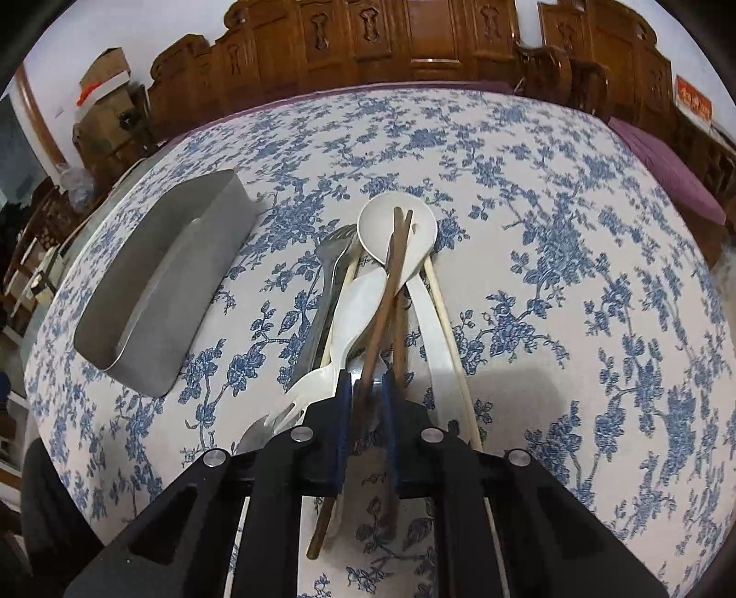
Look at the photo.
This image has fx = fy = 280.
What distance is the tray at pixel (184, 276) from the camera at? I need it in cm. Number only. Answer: 17.6
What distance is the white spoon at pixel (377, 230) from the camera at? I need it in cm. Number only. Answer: 19.6
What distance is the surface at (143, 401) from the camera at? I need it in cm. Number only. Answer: 16.7
